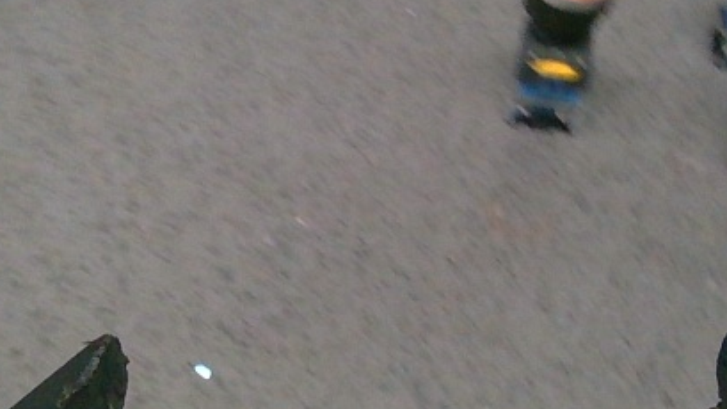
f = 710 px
### How far is the yellow button at pixel (567, 18) from my fingertips?
[1] 35.5 cm [2] 65.3 cm [3] 19.3 cm
3

